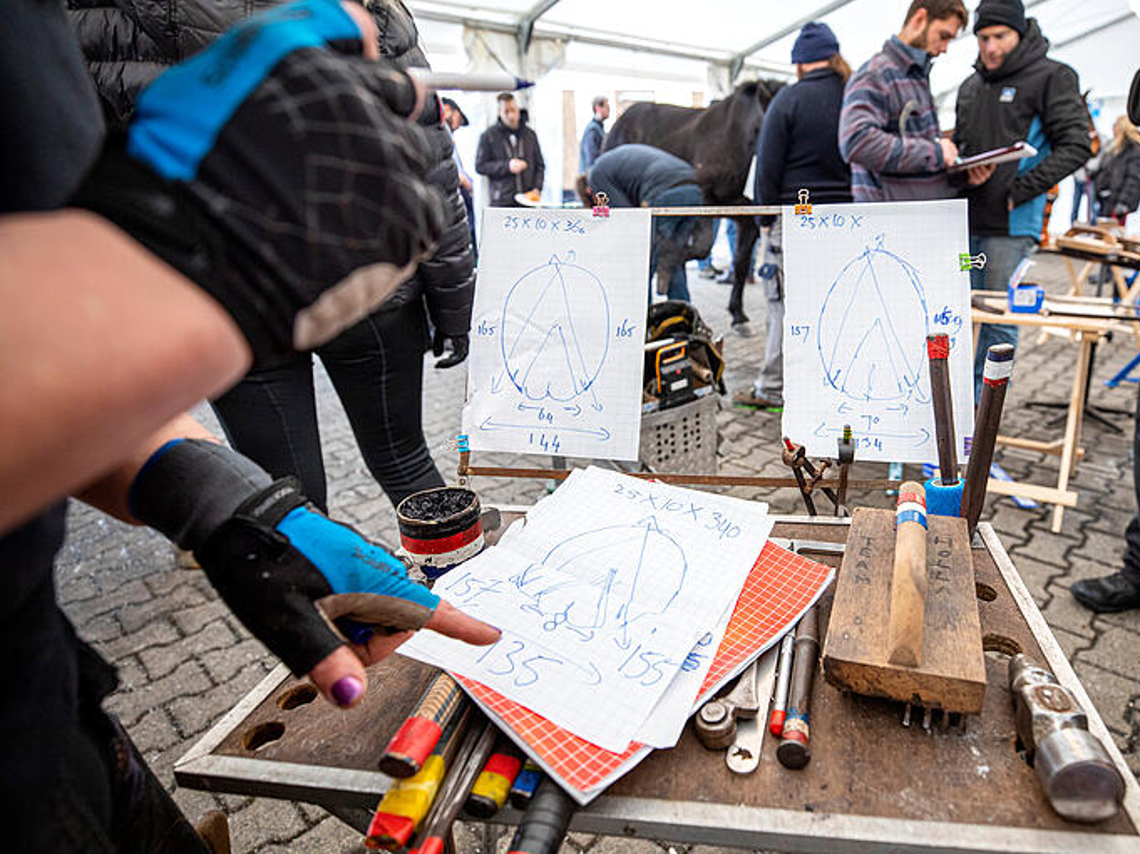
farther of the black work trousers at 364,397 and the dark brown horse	dark brown horse
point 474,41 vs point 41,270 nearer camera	point 41,270
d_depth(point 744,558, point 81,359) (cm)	72
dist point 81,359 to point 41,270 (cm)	7
